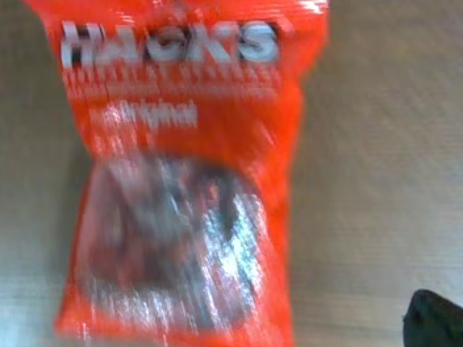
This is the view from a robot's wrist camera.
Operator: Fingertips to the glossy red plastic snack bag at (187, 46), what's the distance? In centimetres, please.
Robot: 10.1
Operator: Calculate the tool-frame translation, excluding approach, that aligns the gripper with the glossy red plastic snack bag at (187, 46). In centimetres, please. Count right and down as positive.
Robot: [-0.4, -4.1]
